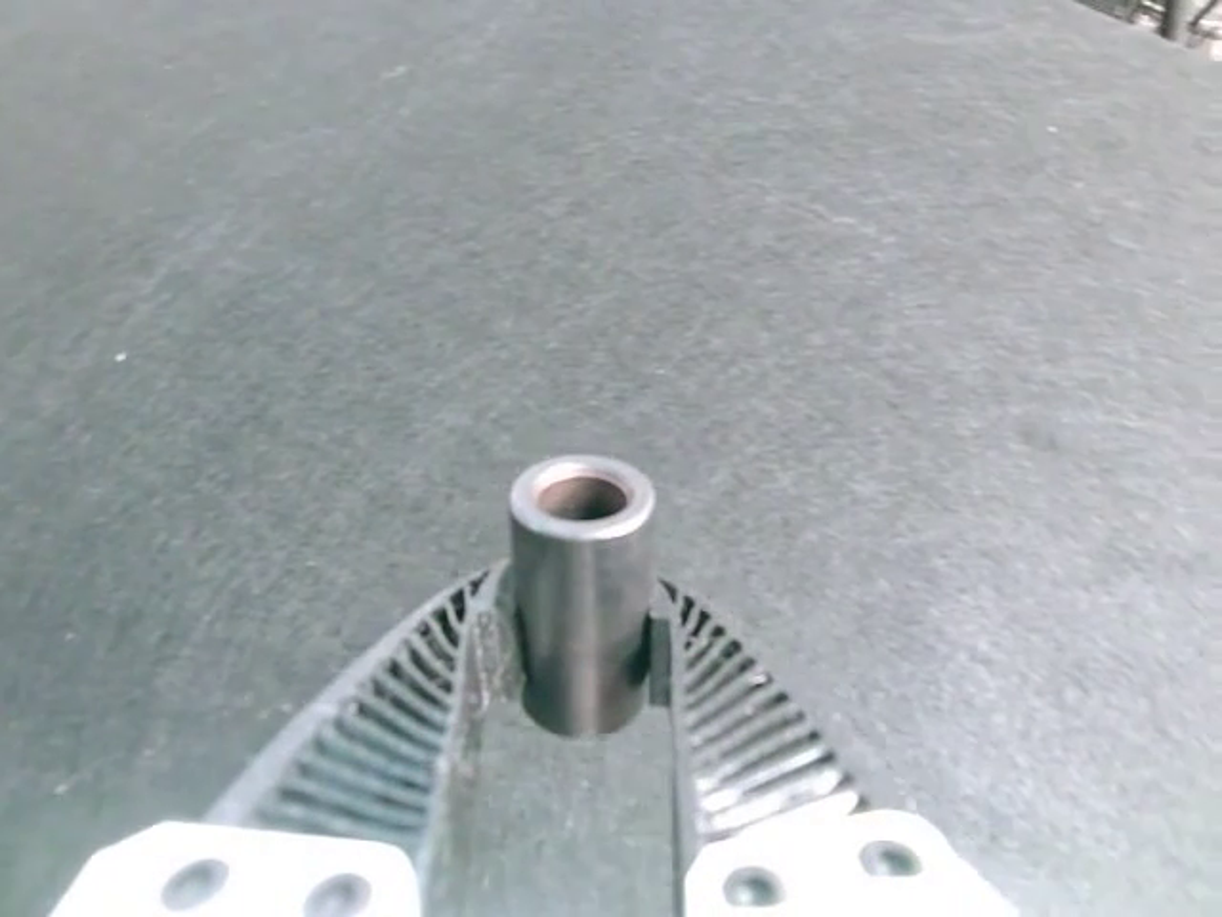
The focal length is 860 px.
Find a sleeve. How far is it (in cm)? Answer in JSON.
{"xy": [583, 554], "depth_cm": 11.3}
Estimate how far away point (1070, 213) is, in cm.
27.3
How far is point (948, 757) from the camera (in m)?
0.180
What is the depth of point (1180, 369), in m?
0.241
